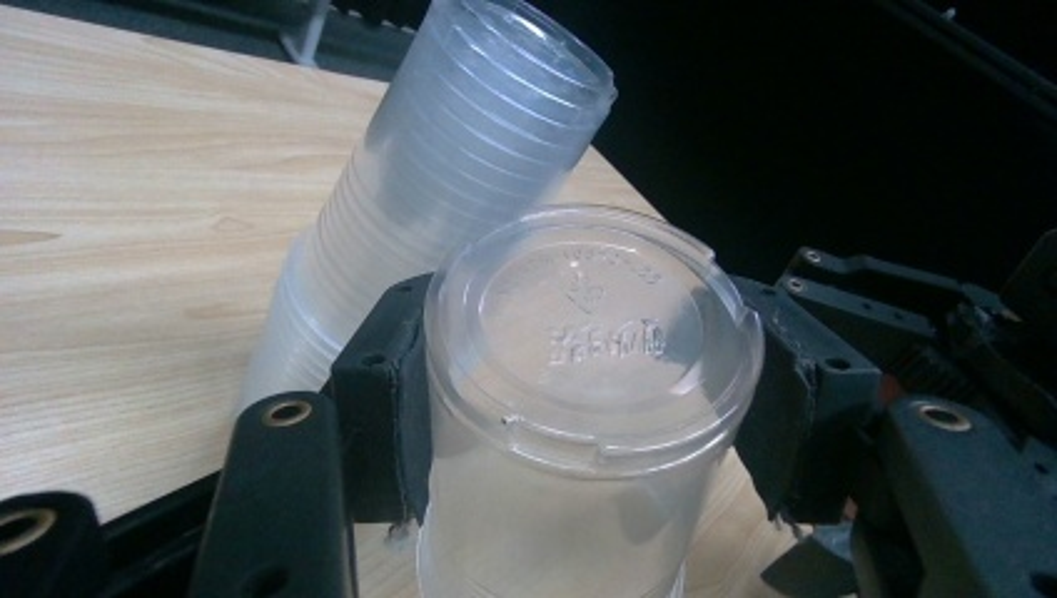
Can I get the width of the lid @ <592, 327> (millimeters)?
~52 millimeters
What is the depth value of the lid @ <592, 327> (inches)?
~3.6 inches
